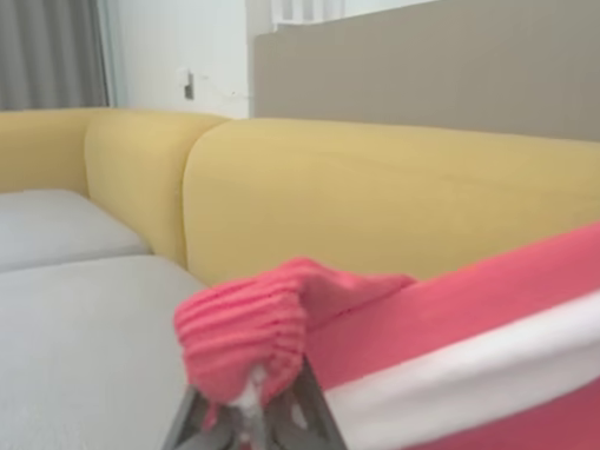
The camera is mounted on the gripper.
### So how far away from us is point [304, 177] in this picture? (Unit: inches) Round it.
38 in.

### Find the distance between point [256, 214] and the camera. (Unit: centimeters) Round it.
110 cm.

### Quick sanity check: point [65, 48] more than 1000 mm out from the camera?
Yes.

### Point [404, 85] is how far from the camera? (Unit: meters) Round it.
1.21 m.

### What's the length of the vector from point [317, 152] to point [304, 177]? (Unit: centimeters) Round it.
5 cm.

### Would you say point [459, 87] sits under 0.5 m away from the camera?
No.

